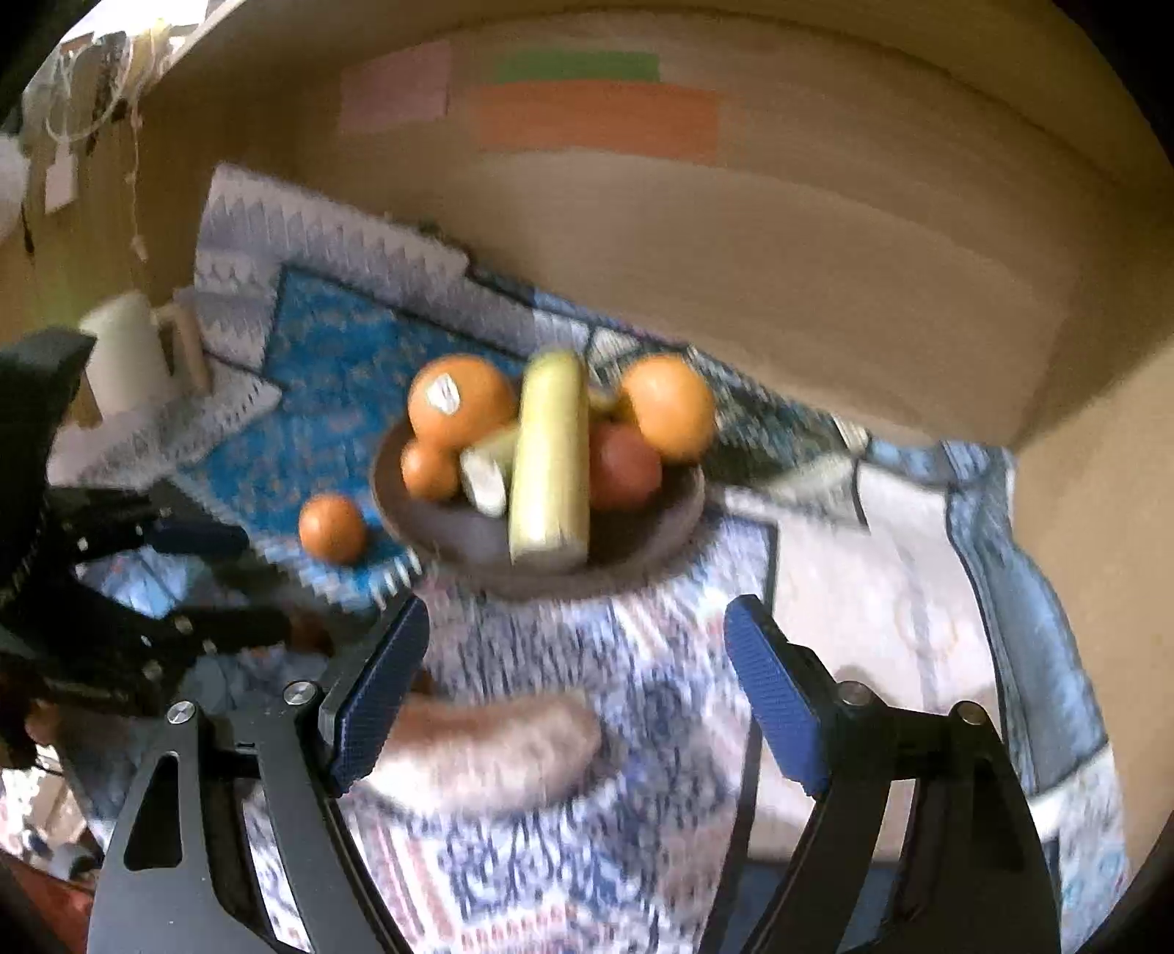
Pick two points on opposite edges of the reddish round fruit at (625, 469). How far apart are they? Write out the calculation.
Real size ≈ 4.4 cm
Endpoints: (625, 424), (625, 510)
Size in the image = 510 − 424 = 86 px
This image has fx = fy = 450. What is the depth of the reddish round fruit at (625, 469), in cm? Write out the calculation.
Depth = focal length × real size / size in the image = 450 × 4.4 / 86 = 23.0 cm
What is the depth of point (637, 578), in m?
0.219
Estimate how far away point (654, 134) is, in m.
0.252
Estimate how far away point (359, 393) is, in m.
0.334
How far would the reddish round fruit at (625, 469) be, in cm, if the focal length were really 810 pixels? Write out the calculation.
Depth = focal length × real size / size in the image = 810 × 4.4 / 86 = 41.4 cm
